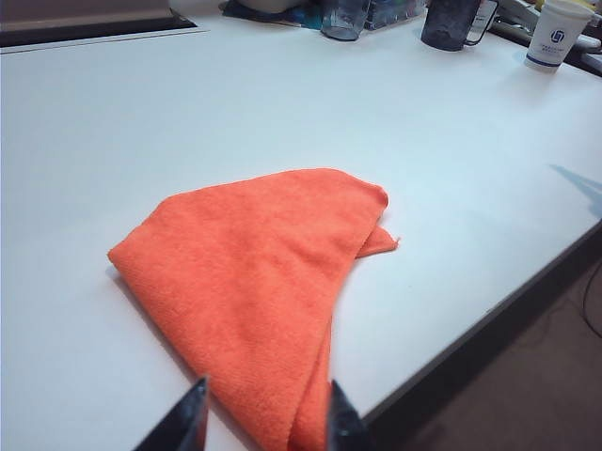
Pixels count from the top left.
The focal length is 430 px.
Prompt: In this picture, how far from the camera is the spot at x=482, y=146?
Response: 0.475m from the camera.

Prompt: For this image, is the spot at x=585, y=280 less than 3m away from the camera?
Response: Yes.

